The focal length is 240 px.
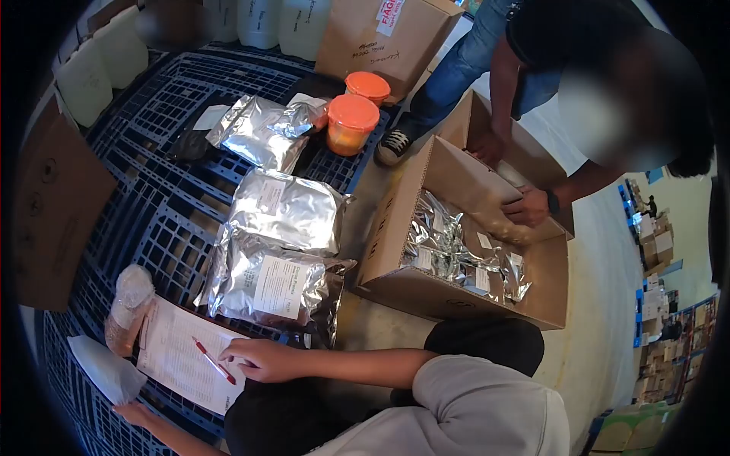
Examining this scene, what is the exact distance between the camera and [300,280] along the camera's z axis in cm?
38.0

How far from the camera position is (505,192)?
50.8 centimetres

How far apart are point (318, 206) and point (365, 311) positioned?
0.36 m

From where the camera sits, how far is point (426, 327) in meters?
0.69

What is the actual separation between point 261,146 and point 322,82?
1.467ft

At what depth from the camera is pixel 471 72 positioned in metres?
0.58

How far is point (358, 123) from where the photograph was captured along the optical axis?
0.57 m

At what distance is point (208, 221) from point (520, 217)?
0.89m

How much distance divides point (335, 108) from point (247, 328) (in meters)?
0.55

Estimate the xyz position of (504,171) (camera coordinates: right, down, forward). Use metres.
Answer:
(0.522, -0.223, 0.775)

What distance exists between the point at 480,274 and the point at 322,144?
554mm

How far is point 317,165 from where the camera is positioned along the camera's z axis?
0.61 meters

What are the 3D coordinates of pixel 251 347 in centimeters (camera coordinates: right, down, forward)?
(-17.4, 17.4, 28.4)

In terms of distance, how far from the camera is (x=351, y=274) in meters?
0.67

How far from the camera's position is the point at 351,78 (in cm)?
58.6

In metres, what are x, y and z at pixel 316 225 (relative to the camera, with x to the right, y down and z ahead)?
(-0.105, -0.009, 0.464)

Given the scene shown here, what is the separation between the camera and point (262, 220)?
0.43 m

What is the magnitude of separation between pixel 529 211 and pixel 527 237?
0.24 m
